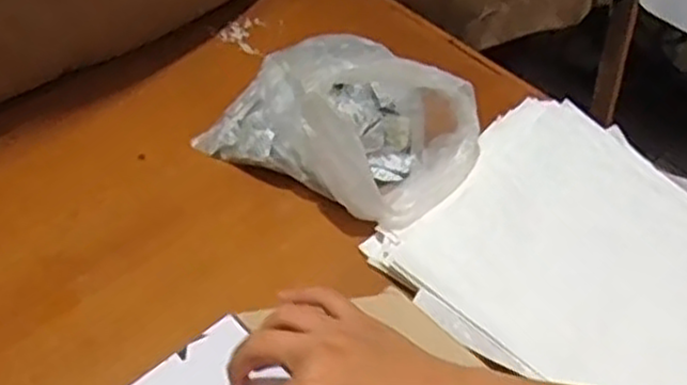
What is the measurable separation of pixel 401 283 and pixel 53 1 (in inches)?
16.99

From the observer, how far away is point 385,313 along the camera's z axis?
48.1 cm

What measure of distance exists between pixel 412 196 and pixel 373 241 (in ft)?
0.183

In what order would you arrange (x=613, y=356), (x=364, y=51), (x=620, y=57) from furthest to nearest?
1. (x=620, y=57)
2. (x=364, y=51)
3. (x=613, y=356)

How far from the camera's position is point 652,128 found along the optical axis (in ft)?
6.101

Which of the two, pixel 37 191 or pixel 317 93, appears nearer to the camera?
pixel 317 93

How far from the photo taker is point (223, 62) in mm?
877

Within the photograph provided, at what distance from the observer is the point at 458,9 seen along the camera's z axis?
97.7cm

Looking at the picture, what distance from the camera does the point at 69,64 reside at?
2.686ft

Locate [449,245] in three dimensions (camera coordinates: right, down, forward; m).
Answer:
(0.091, 0.046, 0.658)

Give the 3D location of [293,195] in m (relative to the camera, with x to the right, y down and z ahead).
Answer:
(-0.047, 0.003, 0.725)

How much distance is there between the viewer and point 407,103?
0.758 m

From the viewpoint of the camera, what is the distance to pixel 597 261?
2.159 feet

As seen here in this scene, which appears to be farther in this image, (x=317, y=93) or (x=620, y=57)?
(x=620, y=57)

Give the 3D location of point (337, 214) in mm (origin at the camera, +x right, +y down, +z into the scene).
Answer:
(-6, 21, 711)

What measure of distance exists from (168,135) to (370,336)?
0.439 m

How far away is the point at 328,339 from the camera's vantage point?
424mm

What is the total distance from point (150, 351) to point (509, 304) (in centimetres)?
29.3

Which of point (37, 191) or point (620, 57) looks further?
point (620, 57)

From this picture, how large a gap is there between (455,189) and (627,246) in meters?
0.156

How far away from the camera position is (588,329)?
2.017 ft

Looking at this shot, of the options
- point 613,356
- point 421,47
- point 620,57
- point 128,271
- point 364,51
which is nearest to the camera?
point 613,356

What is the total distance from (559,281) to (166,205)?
358 mm
